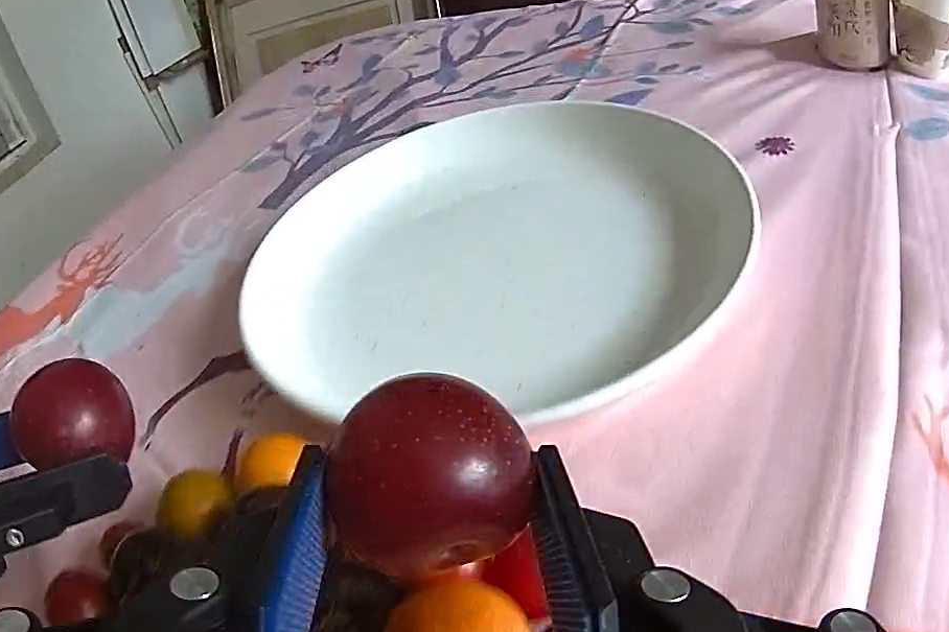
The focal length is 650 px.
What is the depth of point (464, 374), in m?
0.28
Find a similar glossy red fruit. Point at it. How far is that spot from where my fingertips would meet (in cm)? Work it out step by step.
Where the fingertips would meet: pixel (438, 479), depth ≈ 12.9 cm
Similar glossy red fruit: pixel (435, 468), depth ≈ 10.3 cm
Ahead = object depth - fingertip depth = 10.3 - 12.9 = -2.6 cm
Right of the fingertips ≈ -0.1 cm
Down from the fingertips ≈ -0.9 cm
Distance = √(ahead² + right² + down²) = √((-2.6)² + (-0.1)² + (-0.9)²) = 2.8 cm
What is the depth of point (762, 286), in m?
0.27
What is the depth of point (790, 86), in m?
0.41
